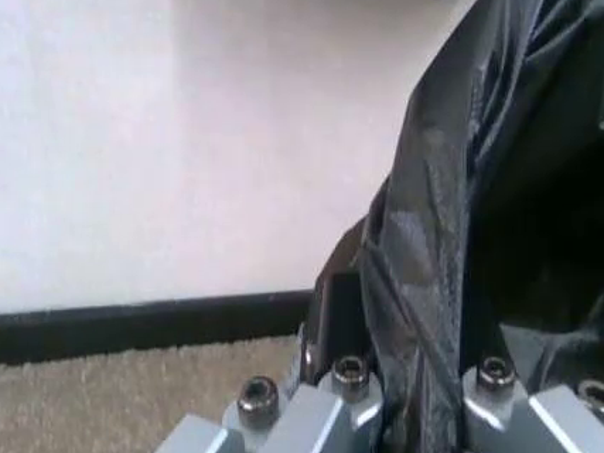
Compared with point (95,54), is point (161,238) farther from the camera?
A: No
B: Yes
B
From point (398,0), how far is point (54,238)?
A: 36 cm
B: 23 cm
A
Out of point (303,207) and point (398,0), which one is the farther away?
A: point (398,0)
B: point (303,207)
B
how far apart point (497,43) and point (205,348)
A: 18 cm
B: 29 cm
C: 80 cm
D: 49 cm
D
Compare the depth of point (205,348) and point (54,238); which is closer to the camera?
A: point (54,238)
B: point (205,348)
A
